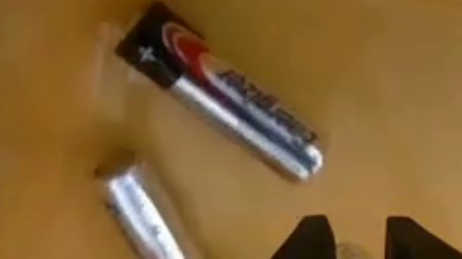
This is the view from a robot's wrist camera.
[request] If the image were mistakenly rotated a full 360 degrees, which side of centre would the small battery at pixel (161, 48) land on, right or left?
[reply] Left.
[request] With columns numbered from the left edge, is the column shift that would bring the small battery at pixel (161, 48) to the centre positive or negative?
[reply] Positive.
